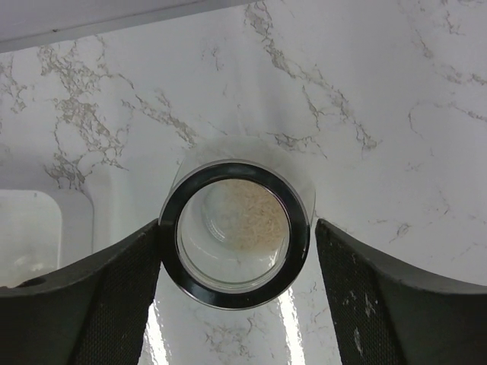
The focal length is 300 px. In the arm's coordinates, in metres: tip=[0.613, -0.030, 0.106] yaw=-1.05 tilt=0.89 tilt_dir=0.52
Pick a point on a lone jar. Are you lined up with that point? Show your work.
Lone jar: at (234, 228)
Spot straight below the gripper: (239, 213)
Offset right in the picture ≈ -0.003 m
Offset up in the picture ≈ -0.012 m
Picture right, in the arm's axes = (cos(yaw), sin(yaw)) = (cos(-1.05), sin(-1.05)) = (0.498, -0.867)
Picture up, in the arm's axes = (-sin(yaw), cos(yaw)) = (0.867, 0.498)
Move = offset right × picture right + offset up × picture up = -0.003 × (0.498, -0.867) + (-0.012) × (0.867, 0.498) = (-0.012, -0.003) m
Goal = tip + move = (0.613, -0.030) + (-0.012, -0.003) = (0.601, -0.033) m
Distance to move = √((-0.012)² + (-0.003)²) = 0.012 m
Lined up (within 0.02 m)? 0.012 < 0.02, so yes
